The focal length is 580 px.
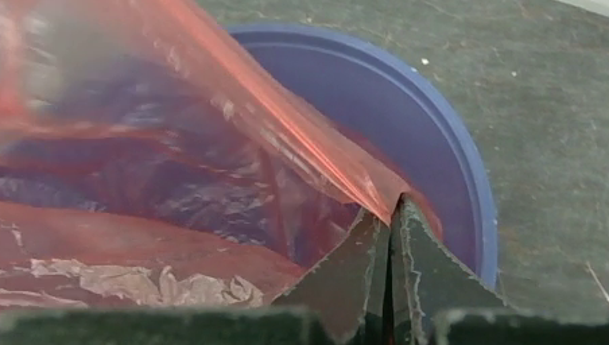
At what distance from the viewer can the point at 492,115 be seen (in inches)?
22.37

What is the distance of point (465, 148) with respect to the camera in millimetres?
245

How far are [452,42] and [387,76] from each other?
1.248 ft

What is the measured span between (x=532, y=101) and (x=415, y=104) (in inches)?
13.61

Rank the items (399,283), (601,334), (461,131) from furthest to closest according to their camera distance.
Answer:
(461,131) → (399,283) → (601,334)

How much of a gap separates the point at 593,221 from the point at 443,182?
0.30m

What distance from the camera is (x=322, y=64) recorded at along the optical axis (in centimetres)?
30.8

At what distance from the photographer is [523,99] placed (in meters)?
0.57

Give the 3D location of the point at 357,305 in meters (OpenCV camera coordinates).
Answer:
(0.007, 0.018, 0.079)

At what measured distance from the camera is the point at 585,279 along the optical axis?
1.525 ft

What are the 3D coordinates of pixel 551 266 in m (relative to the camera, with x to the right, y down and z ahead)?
(0.212, 0.081, 0.478)

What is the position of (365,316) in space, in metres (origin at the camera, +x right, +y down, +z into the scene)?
(0.008, 0.018, 0.075)

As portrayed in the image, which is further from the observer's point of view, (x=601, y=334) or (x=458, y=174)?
(x=458, y=174)

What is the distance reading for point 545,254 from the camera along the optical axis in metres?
0.48

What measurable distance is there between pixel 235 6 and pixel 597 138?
18.00 inches

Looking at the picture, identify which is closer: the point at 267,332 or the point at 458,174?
the point at 267,332

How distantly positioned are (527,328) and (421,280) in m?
0.06

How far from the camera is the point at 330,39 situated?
296 millimetres

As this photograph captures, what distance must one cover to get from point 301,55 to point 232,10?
45.3 cm

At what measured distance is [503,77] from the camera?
1.935 feet

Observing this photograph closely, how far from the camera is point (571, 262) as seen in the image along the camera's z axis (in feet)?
1.56

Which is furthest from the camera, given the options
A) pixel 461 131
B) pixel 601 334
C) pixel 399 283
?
pixel 461 131

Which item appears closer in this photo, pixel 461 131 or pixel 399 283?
pixel 399 283
